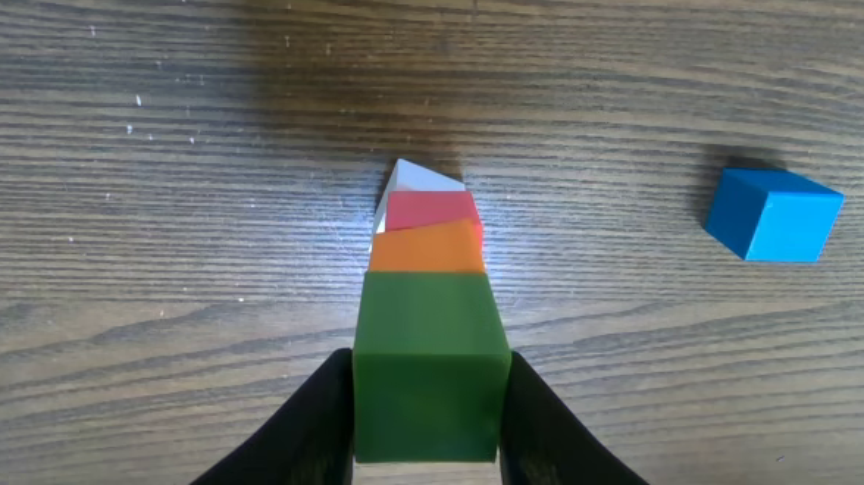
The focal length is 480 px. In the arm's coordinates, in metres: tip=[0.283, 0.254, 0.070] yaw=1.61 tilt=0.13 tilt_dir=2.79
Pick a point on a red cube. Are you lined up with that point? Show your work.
Red cube: at (432, 210)
Spot straight below the gripper: (431, 373)
Offset right in the picture ≈ 0.001 m
Offset up in the picture ≈ 0.020 m
Picture right, in the arm's axes = (cos(yaw), sin(yaw)) = (cos(1.61), sin(1.61)) = (-0.039, 0.999)
Picture up, in the arm's axes = (-sin(yaw), cos(yaw)) = (-0.999, -0.039)
Move = offset right · picture right + offset up · picture up = 0.001 · (-0.039, 0.999) + 0.020 · (-0.999, -0.039) = (-0.020, 0.000) m
New position = tip + move = (0.283, 0.254) + (-0.020, 0.000) = (0.263, 0.254) m
Length of the move = √((-0.020)² + 0.000²) = 0.02000 m
Lined up (within 0.02 m)? 0.02000 ≥ 0.02, so no
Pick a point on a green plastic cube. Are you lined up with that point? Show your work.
Green plastic cube: at (429, 360)
Spot straight below the gripper: (431, 373)
Offset right in the picture ≈ -0.001 m
Offset up in the picture ≈ 0.015 m
Picture right, in the arm's axes = (cos(yaw), sin(yaw)) = (cos(1.61), sin(1.61)) = (-0.039, 0.999)
Picture up, in the arm's axes = (-sin(yaw), cos(yaw)) = (-0.999, -0.039)
Move = offset right · picture right + offset up · picture up = -0.001 · (-0.039, 0.999) + 0.015 · (-0.999, -0.039) = (-0.015, -0.002) m
New position = tip + move = (0.283, 0.254) + (-0.015, -0.002) = (0.268, 0.252) m
Length of the move = √((-0.015)² + (-0.002)²) = 0.015 m
Lined up (within 0.02 m)? 0.015 < 0.02, so yes
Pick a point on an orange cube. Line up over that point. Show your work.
Orange cube: at (428, 252)
Spot straight below the gripper: (431, 373)
Offset right in the picture ≈ -0.001 m
Offset up in the picture ≈ 0.019 m
Picture right, in the arm's axes = (cos(yaw), sin(yaw)) = (cos(1.61), sin(1.61)) = (-0.039, 0.999)
Picture up, in the arm's axes = (-sin(yaw), cos(yaw)) = (-0.999, -0.039)
Move = offset right · picture right + offset up · picture up = -0.001 · (-0.039, 0.999) + 0.019 · (-0.999, -0.039) = (-0.019, -0.002) m
New position = tip + move = (0.283, 0.254) + (-0.019, -0.002) = (0.264, 0.252) m
Length of the move = √((-0.019)² + (-0.002)²) = 0.019 m
Lined up already (within 0.02 m)? 0.019 < 0.02, so yes
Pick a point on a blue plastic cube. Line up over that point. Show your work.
Blue plastic cube: at (773, 212)
Spot straight below the gripper: (431, 373)
Offset right in the picture ≈ 0.114 m
Offset up in the picture ≈ 0.014 m
Picture right, in the arm's axes = (cos(yaw), sin(yaw)) = (cos(1.61), sin(1.61)) = (-0.039, 0.999)
Picture up, in the arm's axes = (-sin(yaw), cos(yaw)) = (-0.999, -0.039)
Move = offset right · picture right + offset up · picture up = 0.114 · (-0.039, 0.999) + 0.014 · (-0.999, -0.039) = (-0.018, 0.113) m
New position = tip + move = (0.283, 0.254) + (-0.018, 0.113) = (0.265, 0.367) m
Length of the move = √((-0.018)² + 0.113²) = 0.114 m
Lined up already (within 0.02 m)? 0.114 ≥ 0.02, so no
